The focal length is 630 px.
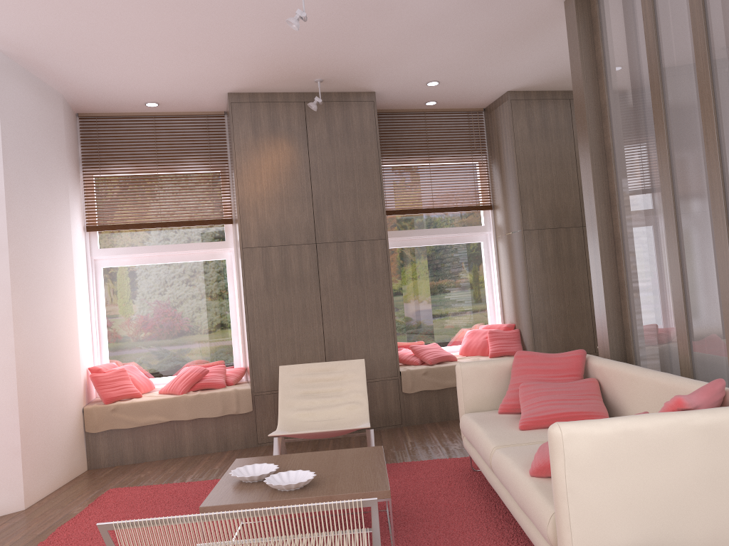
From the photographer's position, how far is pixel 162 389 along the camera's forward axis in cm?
576

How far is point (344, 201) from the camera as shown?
5998 mm

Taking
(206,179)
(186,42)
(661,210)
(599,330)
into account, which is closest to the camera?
(661,210)

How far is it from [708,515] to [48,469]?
4.40 meters

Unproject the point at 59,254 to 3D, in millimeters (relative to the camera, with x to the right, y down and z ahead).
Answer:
(-2496, -149, 5165)

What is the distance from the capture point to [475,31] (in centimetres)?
491

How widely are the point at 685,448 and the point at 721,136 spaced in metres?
1.46

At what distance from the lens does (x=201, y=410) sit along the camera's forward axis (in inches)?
219

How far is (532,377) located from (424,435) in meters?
1.78

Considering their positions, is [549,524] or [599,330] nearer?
[549,524]

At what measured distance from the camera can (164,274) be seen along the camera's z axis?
247 inches

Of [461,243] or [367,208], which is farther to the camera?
[461,243]

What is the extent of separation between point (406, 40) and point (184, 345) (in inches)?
141

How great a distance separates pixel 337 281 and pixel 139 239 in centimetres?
201

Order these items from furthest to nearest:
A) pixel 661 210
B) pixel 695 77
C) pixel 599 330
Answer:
1. pixel 599 330
2. pixel 661 210
3. pixel 695 77

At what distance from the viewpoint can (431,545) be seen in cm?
308

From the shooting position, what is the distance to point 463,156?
22.7 ft

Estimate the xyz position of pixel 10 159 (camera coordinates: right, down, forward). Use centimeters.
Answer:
(-255, -82, 454)

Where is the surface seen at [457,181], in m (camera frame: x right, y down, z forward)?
(1.03, -1.01, 6.99)

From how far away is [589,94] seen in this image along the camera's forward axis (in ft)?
14.1

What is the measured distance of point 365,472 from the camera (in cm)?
312

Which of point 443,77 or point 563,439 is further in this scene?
point 443,77

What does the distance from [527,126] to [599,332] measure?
9.37 feet
